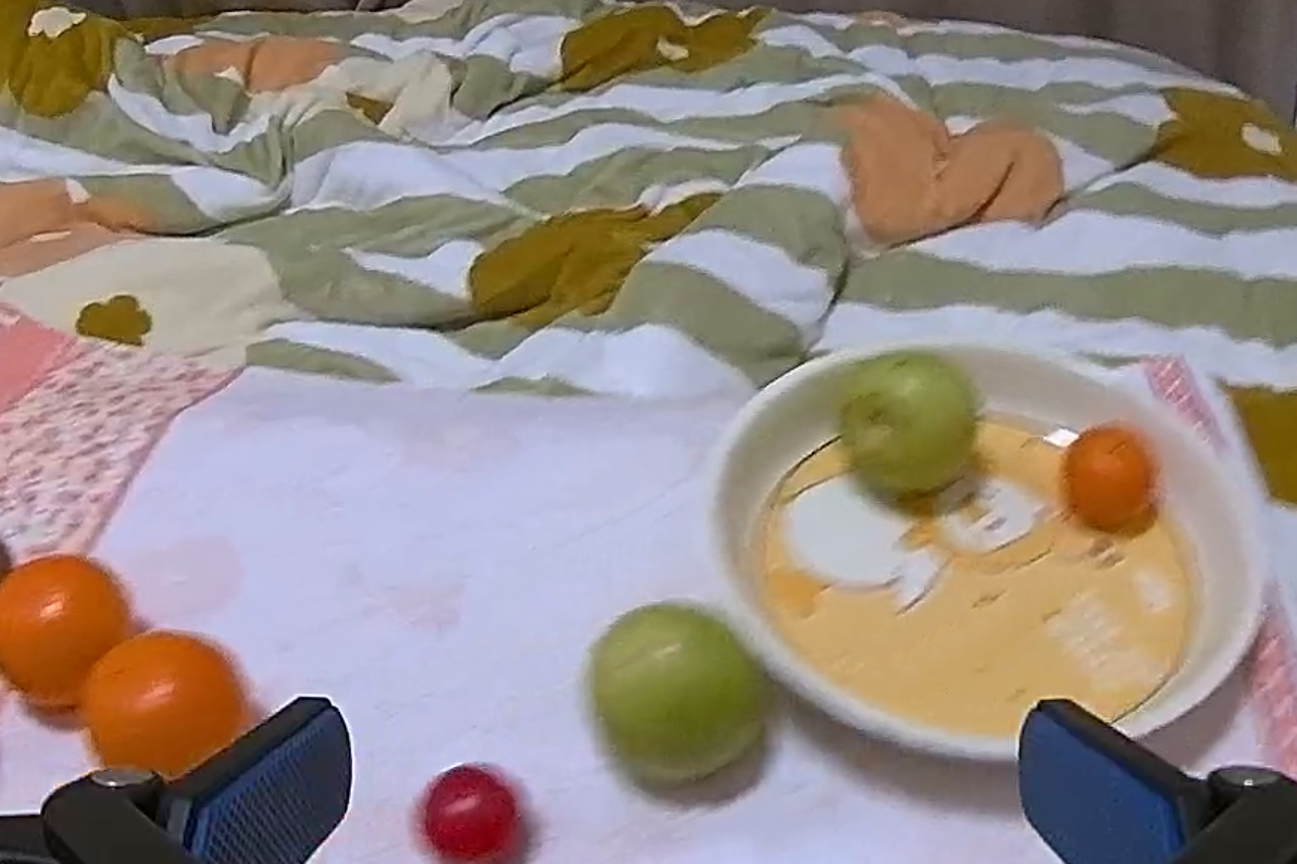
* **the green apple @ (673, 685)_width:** 4.9 cm
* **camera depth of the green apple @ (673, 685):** 31.7 cm
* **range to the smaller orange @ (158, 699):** 31.4 cm
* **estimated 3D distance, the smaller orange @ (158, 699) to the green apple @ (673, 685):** 16.0 cm
